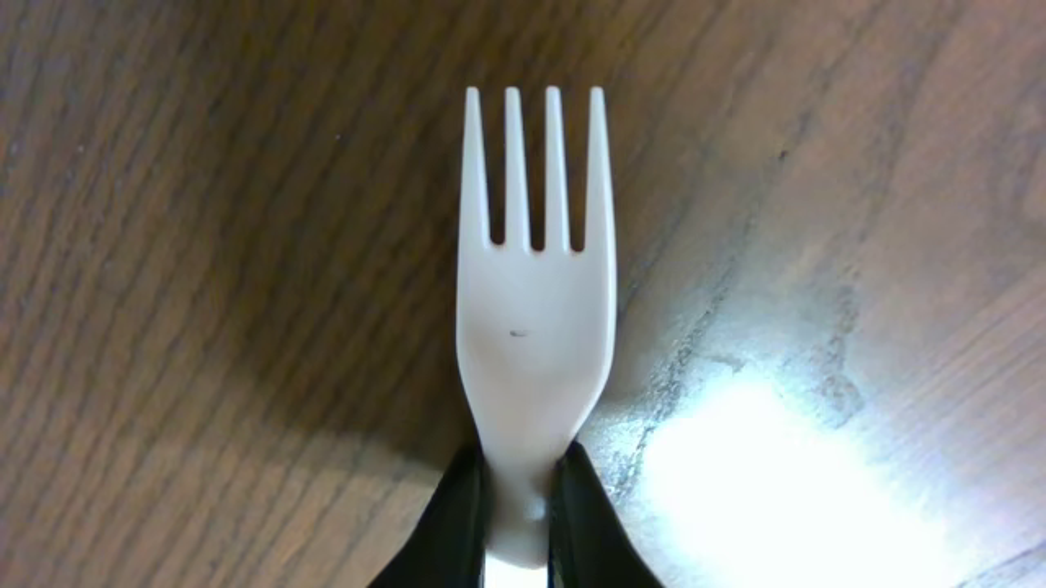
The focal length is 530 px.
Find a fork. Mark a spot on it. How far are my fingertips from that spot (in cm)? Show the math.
Where the fingertips would meet: pixel (517, 486), depth ≈ 9.5 cm
Fork: pixel (535, 294), depth ≈ 8.3 cm
Forward = object depth − fingertip depth = 8.3 − 9.5 = -1.2 cm
Right of the fingertips ≈ 0.3 cm
Down from the fingertips ≈ -3.4 cm
Distance = √(forward² + right² + down²) = √((-1.2)² + 0.3² + (-3.4)²) = 3.6 cm
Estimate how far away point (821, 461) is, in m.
0.094
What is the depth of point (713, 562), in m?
0.101
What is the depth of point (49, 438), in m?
0.103
